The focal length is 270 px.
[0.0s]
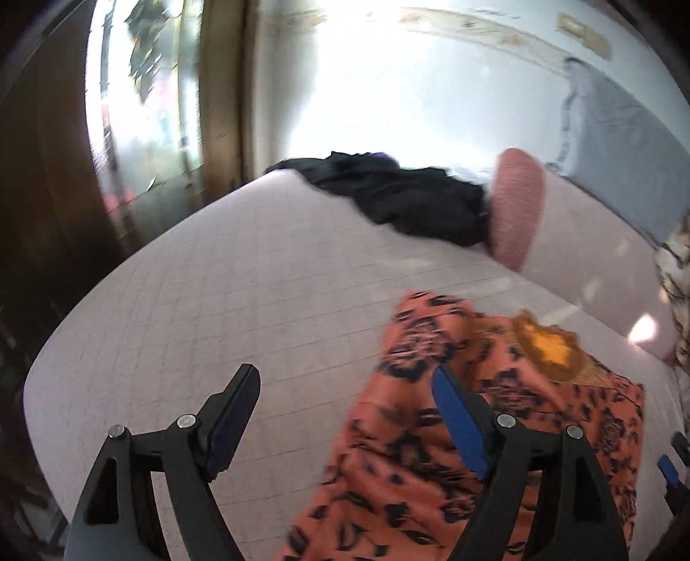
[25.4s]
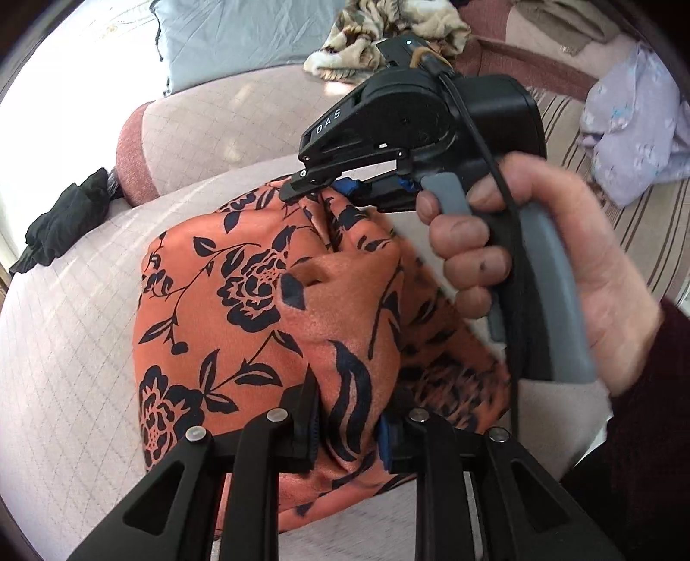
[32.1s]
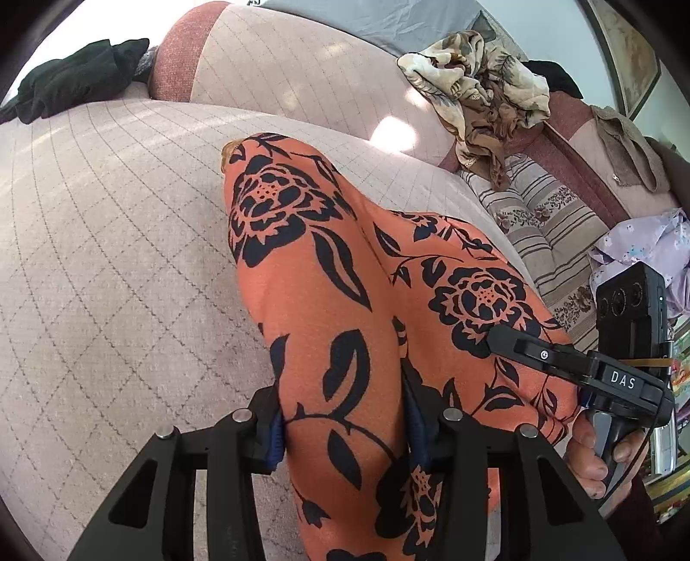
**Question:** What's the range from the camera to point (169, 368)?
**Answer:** 0.125 metres

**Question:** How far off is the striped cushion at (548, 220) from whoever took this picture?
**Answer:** 0.537 metres

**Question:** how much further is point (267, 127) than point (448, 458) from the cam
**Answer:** 0.259 metres

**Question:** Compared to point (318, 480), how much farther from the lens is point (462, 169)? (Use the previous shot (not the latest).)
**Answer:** 0.033 metres

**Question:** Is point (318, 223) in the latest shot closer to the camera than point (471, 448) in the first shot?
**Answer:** no

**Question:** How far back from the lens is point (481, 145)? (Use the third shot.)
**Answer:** 0.533 metres

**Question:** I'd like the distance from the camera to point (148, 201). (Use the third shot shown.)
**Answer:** 0.171 metres

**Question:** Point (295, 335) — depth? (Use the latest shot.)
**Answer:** 0.099 metres

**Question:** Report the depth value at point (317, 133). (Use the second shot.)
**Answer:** 0.117 metres

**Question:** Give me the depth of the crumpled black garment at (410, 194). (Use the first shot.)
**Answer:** 0.427 metres

